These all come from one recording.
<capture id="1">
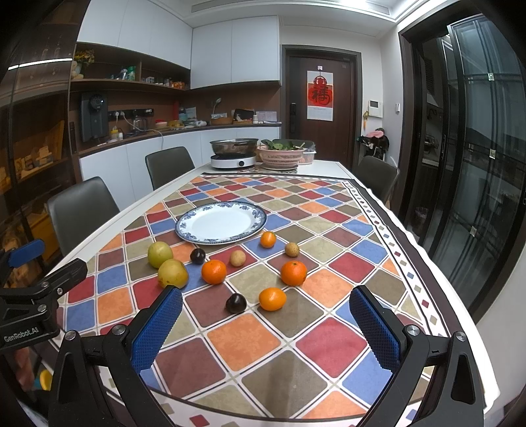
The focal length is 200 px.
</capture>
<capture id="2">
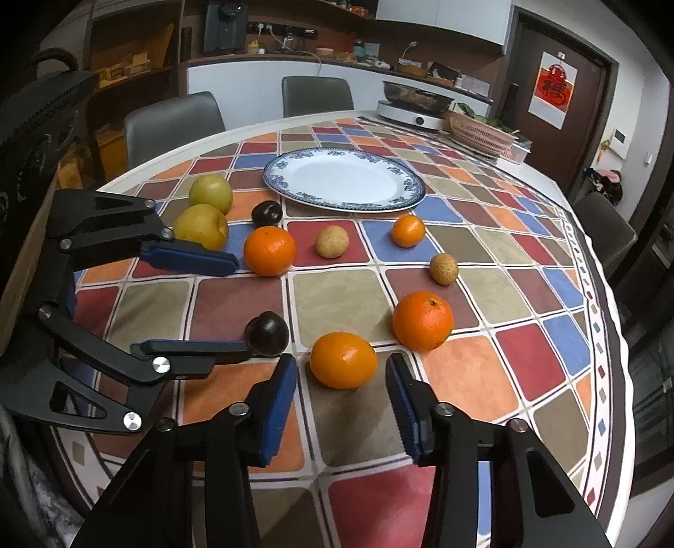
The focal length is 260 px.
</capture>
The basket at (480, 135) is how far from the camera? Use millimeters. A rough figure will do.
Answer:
578
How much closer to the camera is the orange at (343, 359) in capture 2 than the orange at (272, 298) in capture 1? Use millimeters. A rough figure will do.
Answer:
117
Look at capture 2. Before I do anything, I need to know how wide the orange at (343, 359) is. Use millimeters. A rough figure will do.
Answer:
37
